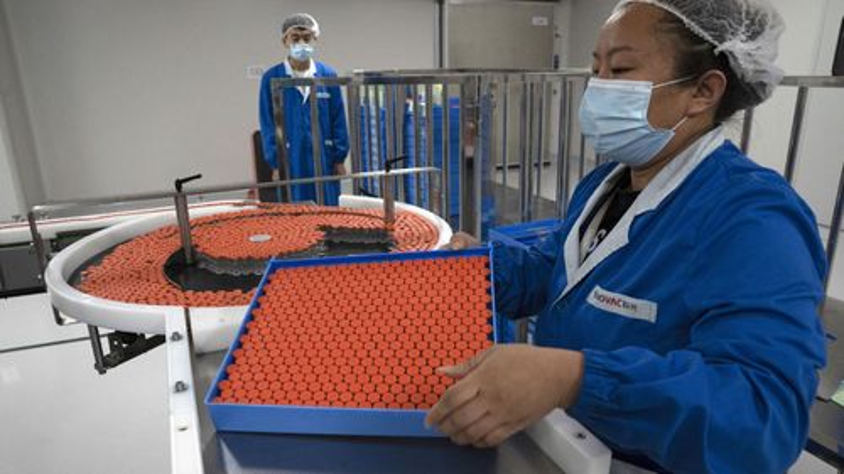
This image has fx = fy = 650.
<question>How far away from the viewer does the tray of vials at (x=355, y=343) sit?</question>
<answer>90.4 cm</answer>
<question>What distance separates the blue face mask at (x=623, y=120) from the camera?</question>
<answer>103.6 cm</answer>
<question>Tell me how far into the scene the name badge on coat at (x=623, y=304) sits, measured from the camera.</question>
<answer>93.8 cm</answer>
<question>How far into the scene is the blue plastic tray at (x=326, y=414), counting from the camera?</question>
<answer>78.0 cm</answer>
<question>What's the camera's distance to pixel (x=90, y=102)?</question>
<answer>445.7 cm</answer>
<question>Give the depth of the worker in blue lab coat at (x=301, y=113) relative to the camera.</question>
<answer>334.3 cm</answer>
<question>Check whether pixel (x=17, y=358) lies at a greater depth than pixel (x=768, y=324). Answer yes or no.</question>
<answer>yes</answer>
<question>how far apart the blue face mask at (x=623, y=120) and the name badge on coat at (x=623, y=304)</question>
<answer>29.9 cm</answer>
